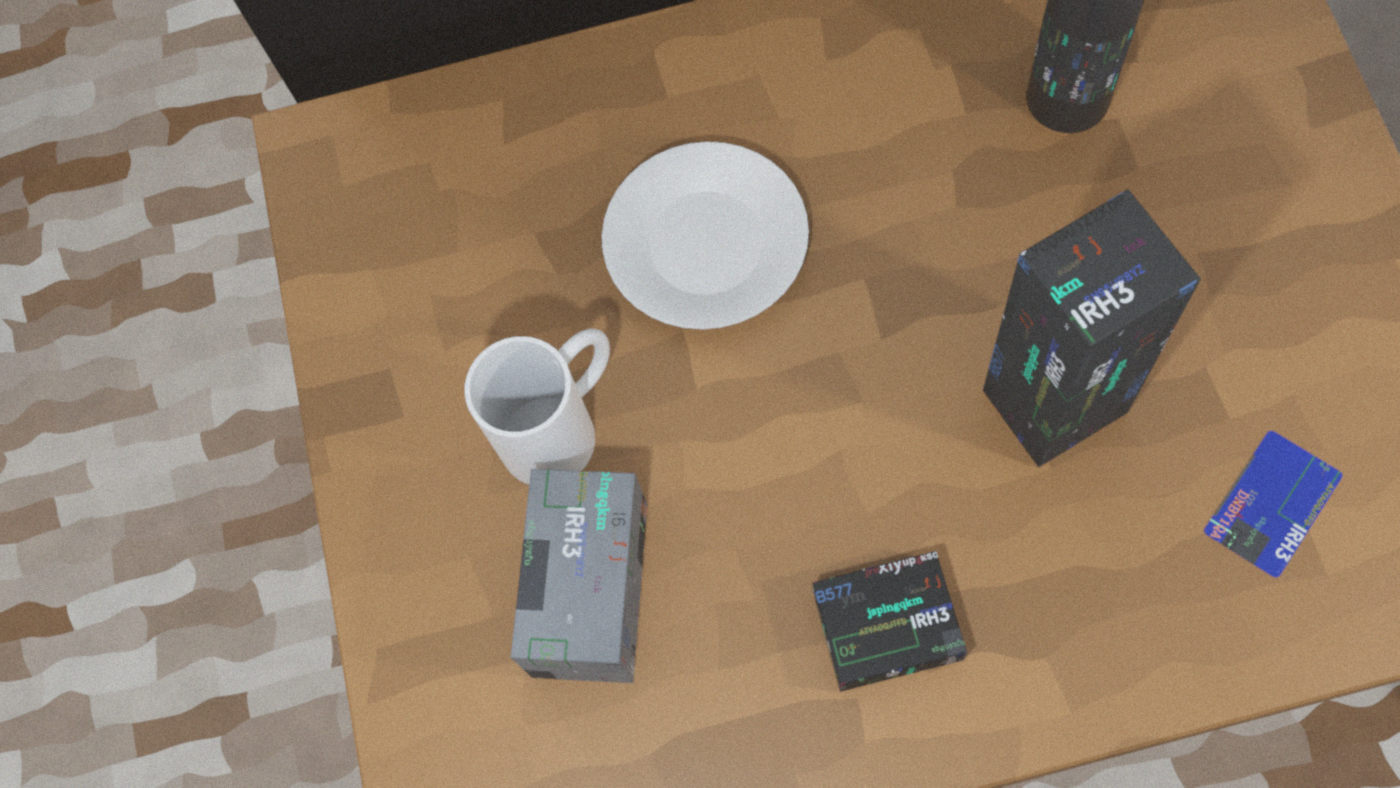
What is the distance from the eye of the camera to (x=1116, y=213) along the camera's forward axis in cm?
84.0

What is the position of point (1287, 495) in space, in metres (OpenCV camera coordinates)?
(0.382, 0.066, 0.998)

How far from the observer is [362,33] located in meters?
1.331

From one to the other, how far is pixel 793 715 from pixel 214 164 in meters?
1.314

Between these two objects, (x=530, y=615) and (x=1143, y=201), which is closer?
(x=530, y=615)

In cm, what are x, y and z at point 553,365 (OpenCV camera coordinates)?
(-9.4, -1.8, 98.8)

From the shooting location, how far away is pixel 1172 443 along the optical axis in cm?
101.7

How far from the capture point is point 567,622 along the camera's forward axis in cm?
93.2

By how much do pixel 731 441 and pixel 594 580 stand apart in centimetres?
15.6

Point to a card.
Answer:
(1273,503)

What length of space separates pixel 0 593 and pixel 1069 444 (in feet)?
4.398

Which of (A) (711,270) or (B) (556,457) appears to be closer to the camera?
(B) (556,457)

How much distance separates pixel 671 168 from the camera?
3.613 feet

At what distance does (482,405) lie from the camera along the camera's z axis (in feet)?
3.247

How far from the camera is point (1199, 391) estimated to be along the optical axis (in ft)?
3.372

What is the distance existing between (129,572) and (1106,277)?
1.341 metres

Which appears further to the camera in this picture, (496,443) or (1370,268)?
(1370,268)

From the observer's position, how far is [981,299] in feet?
3.487
